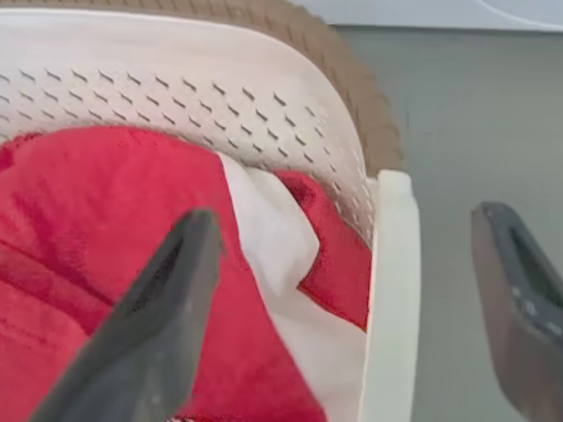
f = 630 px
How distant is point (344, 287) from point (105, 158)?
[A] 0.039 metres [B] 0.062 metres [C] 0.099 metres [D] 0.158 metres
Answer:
C
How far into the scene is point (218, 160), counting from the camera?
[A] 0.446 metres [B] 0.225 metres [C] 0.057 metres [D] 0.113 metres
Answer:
B
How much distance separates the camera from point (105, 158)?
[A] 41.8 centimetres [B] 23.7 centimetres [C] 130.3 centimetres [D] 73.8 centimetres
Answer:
B
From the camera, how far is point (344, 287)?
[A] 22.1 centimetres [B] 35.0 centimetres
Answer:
A
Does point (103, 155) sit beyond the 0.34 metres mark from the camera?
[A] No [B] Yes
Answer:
A
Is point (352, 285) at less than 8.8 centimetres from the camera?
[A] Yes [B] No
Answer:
B
